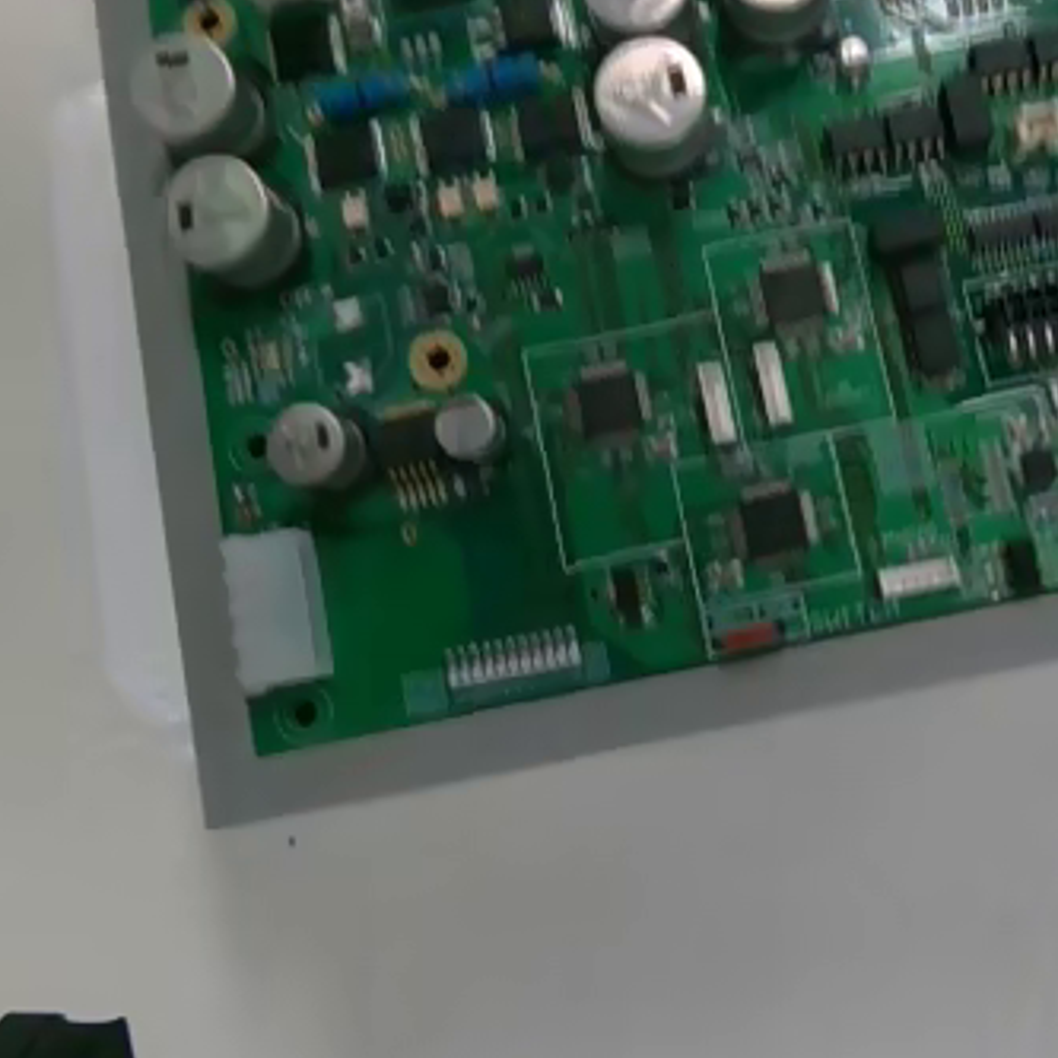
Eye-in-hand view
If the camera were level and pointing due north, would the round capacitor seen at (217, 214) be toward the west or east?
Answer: West
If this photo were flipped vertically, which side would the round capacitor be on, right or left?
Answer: Left
